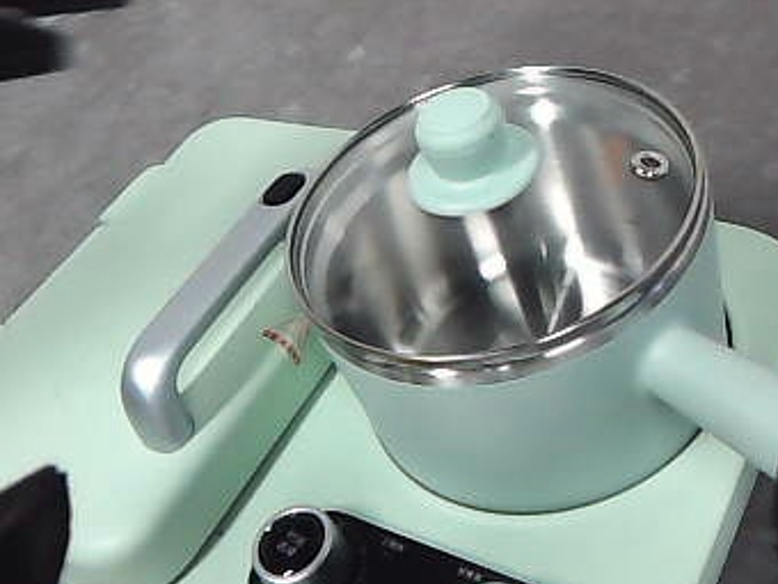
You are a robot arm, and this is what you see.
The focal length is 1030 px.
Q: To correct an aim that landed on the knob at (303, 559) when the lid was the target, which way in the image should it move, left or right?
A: Right.
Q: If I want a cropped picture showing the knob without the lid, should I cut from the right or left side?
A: Right.
